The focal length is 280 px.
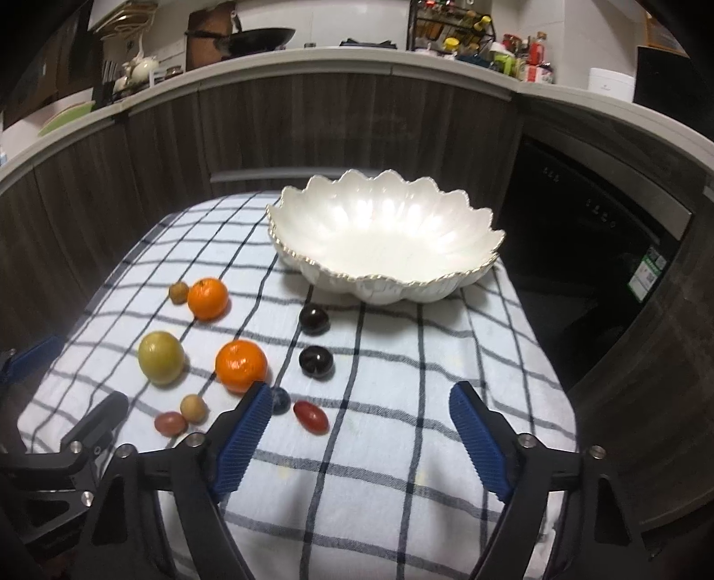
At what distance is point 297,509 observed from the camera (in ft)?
0.477

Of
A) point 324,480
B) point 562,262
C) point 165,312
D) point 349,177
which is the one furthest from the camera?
point 562,262

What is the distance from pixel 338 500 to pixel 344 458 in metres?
0.032

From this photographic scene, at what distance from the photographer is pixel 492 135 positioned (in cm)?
64.1

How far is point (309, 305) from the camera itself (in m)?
0.260

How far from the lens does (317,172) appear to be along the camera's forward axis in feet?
2.535

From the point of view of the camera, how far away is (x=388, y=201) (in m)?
0.414

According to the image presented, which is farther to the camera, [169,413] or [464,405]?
[169,413]

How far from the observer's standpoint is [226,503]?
14.0cm

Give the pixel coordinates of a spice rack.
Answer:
(451, 26)

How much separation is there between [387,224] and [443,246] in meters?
0.096

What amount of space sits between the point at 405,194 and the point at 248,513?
446 mm

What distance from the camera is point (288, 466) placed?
168 millimetres

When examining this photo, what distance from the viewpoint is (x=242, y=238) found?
0.375 meters

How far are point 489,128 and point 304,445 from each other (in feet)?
2.900

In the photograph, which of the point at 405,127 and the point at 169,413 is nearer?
the point at 169,413

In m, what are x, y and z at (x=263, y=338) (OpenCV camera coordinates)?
(-0.094, 0.030, 0.253)

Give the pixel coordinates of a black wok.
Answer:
(259, 35)

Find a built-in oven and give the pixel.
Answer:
[593, 232]

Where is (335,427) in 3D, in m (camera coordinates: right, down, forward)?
(-0.019, 0.091, 0.194)
